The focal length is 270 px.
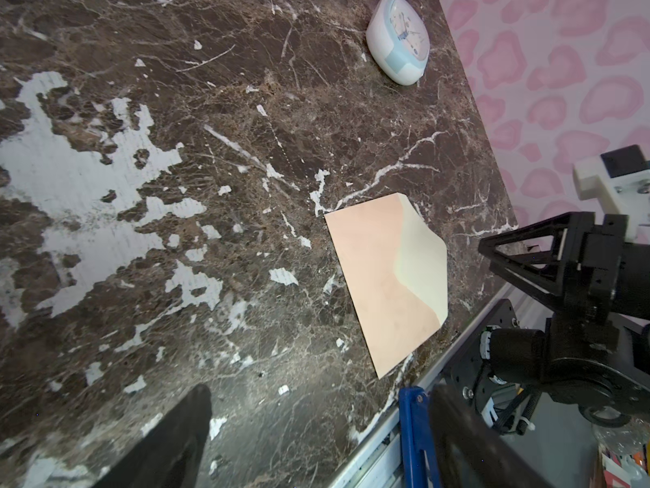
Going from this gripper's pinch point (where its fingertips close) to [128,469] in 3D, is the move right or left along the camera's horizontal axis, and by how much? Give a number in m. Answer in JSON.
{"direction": "left", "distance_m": 0.040}

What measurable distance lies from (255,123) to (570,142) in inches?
22.62

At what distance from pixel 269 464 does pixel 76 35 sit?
1.019ft

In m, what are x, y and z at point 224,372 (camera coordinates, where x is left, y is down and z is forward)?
(0.072, 0.085, 0.193)

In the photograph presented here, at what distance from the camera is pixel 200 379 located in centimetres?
18.4

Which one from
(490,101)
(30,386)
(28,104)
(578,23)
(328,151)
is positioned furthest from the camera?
(490,101)

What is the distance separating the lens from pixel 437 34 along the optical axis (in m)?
0.50

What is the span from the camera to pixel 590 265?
0.21m

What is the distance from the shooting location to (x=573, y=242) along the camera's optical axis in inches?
9.06

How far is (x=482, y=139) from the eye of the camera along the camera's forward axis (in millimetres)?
522

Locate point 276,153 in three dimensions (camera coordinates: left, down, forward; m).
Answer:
(0.045, -0.078, 0.253)

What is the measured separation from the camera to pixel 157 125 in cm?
19.8

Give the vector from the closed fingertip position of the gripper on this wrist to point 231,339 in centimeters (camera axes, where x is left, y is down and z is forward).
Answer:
(6.6, 1.5, 10.6)

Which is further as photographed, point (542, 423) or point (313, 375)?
point (542, 423)

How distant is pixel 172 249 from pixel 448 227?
1.150 feet

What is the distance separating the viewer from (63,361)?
0.15 metres

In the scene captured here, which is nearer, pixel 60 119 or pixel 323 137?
pixel 60 119

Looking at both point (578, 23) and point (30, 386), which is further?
point (578, 23)

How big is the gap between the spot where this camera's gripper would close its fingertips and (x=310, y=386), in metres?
0.15

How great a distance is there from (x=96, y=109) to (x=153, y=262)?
0.338 ft

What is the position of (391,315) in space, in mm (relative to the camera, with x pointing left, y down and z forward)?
(-70, 72, 294)

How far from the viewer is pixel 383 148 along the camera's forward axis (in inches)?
13.55

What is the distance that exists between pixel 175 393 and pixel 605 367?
361 mm

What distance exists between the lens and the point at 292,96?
276 mm

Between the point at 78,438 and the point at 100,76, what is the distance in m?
0.21

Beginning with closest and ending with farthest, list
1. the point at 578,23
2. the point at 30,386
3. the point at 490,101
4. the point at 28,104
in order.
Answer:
the point at 30,386 → the point at 28,104 → the point at 578,23 → the point at 490,101

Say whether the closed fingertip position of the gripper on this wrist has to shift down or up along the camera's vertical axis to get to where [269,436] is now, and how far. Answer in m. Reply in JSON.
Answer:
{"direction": "down", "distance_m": 0.083}
